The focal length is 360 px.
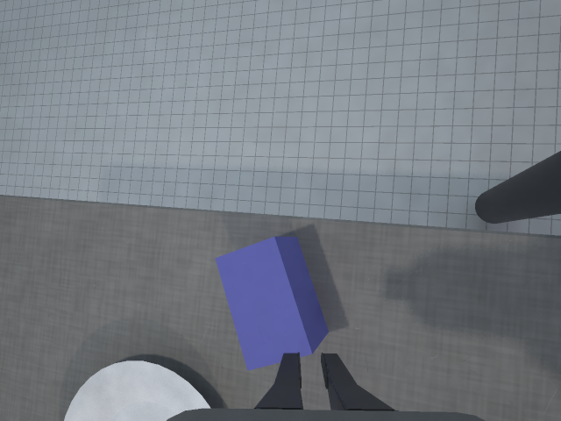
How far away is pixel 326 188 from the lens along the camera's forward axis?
1102mm

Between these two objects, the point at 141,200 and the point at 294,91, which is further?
the point at 141,200

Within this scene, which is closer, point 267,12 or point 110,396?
point 110,396

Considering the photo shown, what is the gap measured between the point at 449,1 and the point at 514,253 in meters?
1.061

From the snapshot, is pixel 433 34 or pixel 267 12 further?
pixel 267 12

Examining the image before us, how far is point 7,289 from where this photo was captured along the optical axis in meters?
0.374

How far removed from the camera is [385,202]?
104.6 centimetres

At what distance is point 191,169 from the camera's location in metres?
1.253

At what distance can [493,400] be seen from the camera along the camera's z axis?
23.5cm

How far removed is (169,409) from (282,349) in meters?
0.145

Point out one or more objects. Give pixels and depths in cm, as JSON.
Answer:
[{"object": "block", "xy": [272, 301], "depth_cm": 22.9}]

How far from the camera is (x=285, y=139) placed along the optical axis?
1155 mm

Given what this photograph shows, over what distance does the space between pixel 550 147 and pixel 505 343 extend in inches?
36.13

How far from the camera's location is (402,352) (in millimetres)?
254

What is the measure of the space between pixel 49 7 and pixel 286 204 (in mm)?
1350

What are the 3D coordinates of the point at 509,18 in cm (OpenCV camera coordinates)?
(62.0, -51.8, 98.1)

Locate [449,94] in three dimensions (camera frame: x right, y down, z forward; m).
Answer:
(0.472, -0.325, 1.014)

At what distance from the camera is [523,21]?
97.0 centimetres
